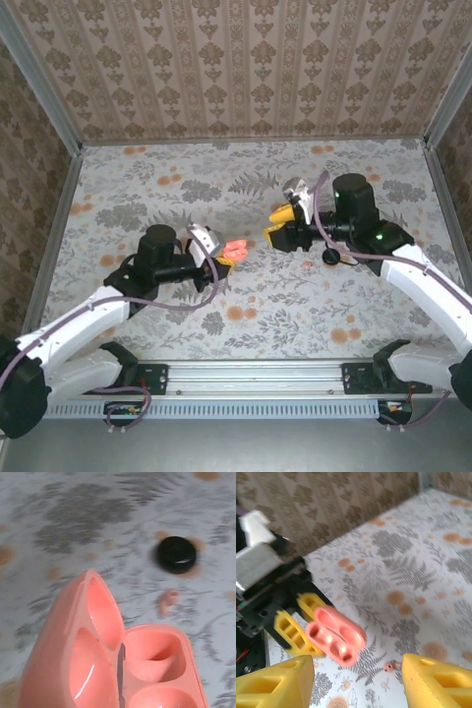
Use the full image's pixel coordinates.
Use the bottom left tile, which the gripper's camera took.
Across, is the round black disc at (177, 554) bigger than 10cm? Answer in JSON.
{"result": false}
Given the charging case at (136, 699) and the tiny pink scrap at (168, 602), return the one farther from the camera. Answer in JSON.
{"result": "tiny pink scrap"}
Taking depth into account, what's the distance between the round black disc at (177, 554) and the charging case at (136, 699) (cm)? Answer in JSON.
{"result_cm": 31.4}
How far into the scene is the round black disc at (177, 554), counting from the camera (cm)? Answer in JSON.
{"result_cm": 38.1}
